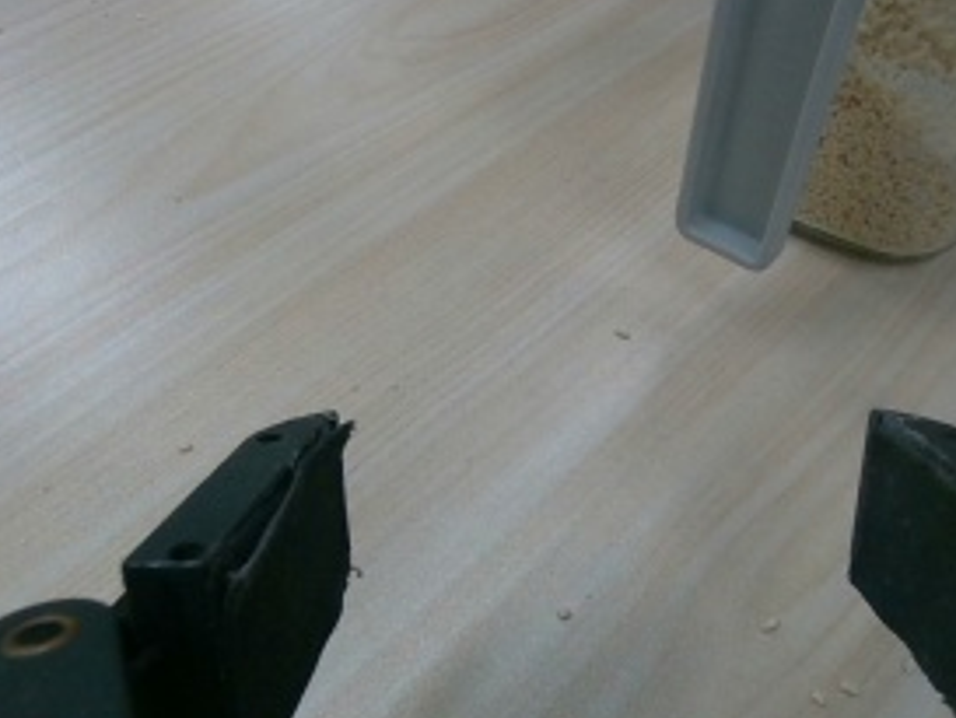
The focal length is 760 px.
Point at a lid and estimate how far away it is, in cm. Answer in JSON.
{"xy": [782, 22], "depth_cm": 11.9}
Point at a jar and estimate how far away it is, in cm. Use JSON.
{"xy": [954, 61], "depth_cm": 13.9}
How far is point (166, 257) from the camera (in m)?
0.189
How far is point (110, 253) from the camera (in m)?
0.190
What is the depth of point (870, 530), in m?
0.094
